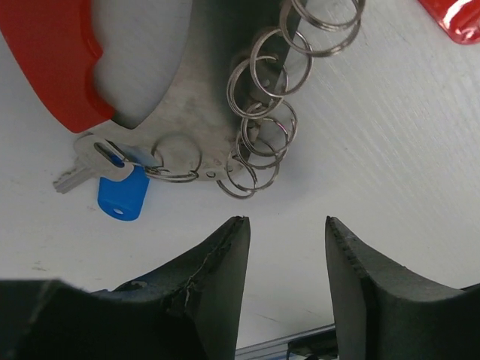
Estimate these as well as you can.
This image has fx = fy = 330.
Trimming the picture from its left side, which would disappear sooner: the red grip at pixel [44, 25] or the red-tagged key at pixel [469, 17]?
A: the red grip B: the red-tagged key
A
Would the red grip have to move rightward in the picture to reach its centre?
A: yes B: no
A
